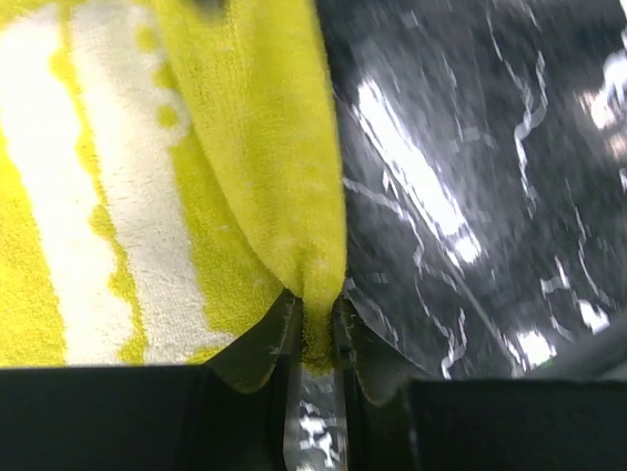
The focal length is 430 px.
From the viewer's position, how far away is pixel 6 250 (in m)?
0.134

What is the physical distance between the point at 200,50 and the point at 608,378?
19.0 cm

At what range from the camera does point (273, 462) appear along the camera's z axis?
0.271 feet

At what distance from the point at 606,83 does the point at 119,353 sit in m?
0.179

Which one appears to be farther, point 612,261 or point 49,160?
point 612,261

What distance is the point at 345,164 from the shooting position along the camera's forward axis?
14.1 centimetres

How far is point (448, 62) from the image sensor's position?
0.434 feet

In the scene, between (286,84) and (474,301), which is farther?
(474,301)

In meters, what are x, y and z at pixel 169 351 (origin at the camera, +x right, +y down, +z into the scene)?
(-0.047, 0.038, 0.142)

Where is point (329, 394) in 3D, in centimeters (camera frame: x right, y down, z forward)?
(0.6, 6.2, 16.7)

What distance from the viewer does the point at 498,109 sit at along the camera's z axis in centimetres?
13.6

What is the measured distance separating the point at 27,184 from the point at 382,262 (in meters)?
0.114

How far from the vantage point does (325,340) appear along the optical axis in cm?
13.2

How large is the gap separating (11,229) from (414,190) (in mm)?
127

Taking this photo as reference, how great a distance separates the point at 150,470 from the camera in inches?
1.31

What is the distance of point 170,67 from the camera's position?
121mm

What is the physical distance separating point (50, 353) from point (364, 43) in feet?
0.458

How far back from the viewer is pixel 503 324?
0.520 feet

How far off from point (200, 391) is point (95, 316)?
0.383 ft

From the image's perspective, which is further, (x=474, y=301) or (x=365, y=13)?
(x=474, y=301)

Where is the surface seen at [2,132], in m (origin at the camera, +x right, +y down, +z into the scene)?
(-0.090, -0.030, 0.127)
